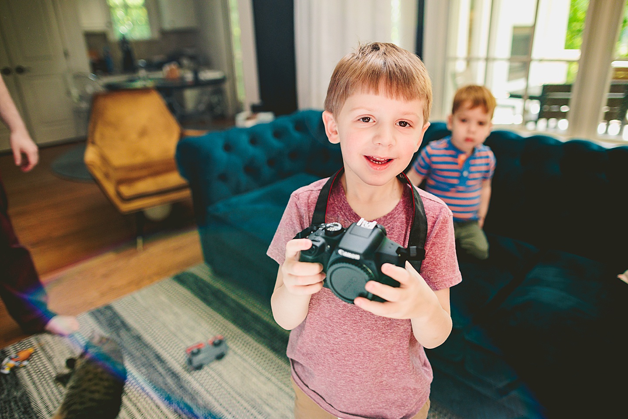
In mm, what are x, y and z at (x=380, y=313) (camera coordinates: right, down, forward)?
(78, 122, 463)

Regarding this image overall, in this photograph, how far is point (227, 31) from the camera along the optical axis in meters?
5.26

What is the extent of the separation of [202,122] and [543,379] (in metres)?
5.07

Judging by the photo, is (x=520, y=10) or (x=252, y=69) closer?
(x=520, y=10)

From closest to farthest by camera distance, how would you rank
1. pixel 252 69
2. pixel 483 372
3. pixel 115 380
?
pixel 483 372 < pixel 115 380 < pixel 252 69

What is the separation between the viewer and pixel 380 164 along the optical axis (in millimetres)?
519

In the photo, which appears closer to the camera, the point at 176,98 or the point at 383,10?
the point at 383,10

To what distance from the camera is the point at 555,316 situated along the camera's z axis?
3.23 feet

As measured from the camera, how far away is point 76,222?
2.56 m

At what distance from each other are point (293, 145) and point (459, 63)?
0.88 meters

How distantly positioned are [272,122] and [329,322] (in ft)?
4.76

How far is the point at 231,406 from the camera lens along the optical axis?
119cm

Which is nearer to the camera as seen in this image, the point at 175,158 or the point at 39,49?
the point at 39,49

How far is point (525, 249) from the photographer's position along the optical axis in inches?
51.7

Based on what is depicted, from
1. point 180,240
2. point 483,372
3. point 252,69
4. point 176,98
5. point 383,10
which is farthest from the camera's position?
point 176,98

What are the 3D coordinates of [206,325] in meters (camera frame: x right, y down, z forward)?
(-0.43, 0.46, 1.55)

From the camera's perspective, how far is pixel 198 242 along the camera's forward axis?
88.0 inches

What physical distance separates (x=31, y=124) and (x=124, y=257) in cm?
86

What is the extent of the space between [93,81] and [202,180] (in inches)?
47.0

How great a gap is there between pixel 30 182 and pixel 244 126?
7.56 ft

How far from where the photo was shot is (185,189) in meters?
2.30

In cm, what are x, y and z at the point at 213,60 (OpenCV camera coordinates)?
(-146, -214, 565)

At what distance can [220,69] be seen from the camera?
5570 mm
